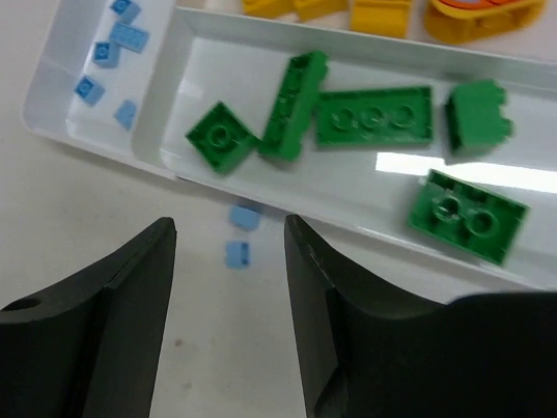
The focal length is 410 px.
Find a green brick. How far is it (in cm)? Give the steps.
Location: (466, 216)
Edges: (455, 245), (480, 188)
Size in pixels = √((480 - 455)² + (245 - 188)²) = 62 px
Real size ≈ 3.1 cm
Depth = focal length · real size / size in pixels = 410 · 3.1 / 62 = 20.5 cm
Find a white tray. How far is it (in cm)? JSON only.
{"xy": [207, 54], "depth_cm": 28.3}
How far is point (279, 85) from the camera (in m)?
0.264
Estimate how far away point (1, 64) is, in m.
0.353
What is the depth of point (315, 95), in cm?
23.0
